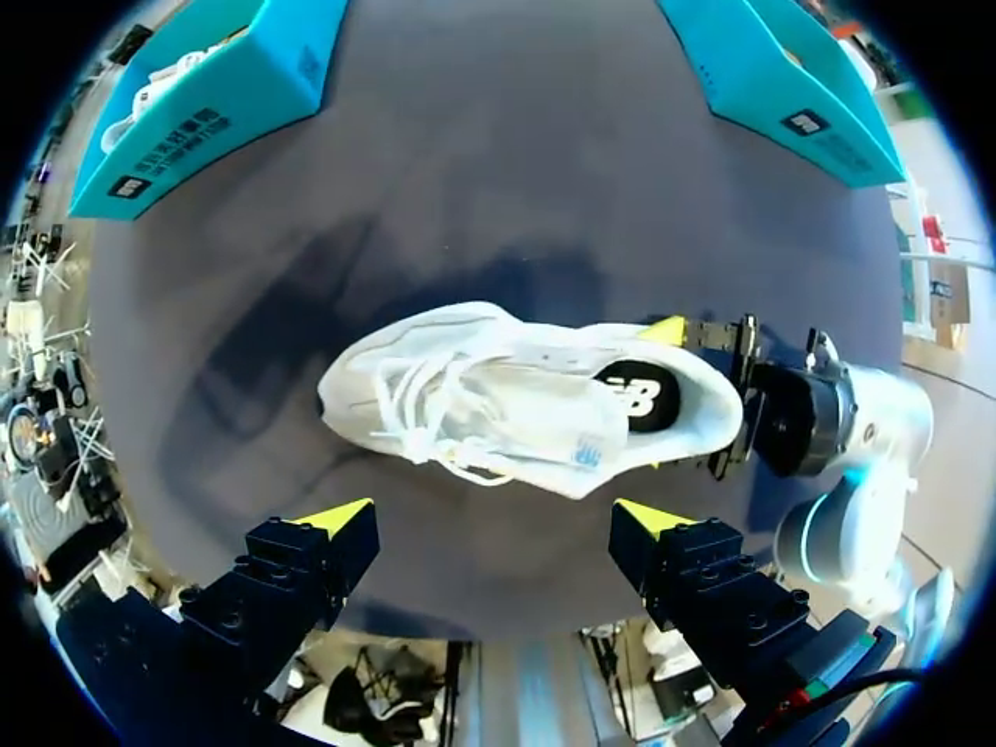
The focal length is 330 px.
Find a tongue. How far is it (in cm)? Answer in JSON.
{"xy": [545, 416], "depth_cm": 17.0}
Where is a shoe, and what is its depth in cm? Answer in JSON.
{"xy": [475, 389], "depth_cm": 18.0}
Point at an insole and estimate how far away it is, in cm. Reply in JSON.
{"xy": [648, 388], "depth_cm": 23.4}
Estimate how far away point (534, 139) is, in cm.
22.2
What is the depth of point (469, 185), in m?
0.23
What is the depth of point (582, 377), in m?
0.16
